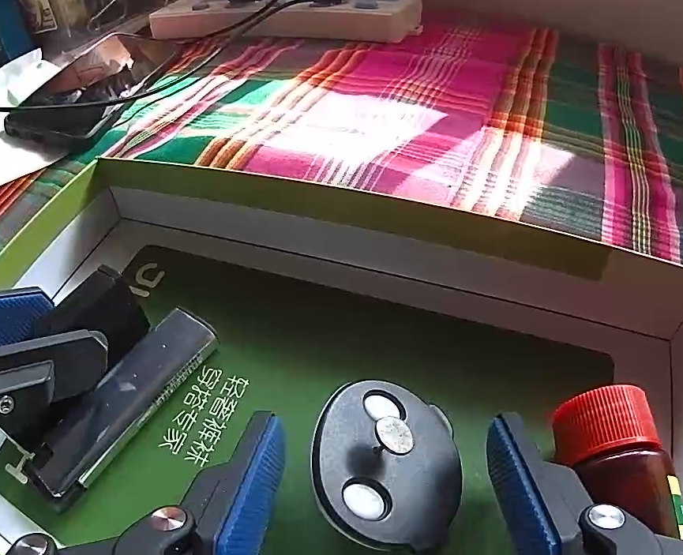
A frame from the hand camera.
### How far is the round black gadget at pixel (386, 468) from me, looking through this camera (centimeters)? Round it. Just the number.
11

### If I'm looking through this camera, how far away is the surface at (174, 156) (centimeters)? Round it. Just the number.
24

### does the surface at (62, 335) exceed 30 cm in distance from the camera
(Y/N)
N

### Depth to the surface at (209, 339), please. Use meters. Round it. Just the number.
0.15

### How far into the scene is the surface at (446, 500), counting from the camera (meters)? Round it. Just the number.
0.11

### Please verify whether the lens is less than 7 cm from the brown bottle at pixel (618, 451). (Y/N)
N

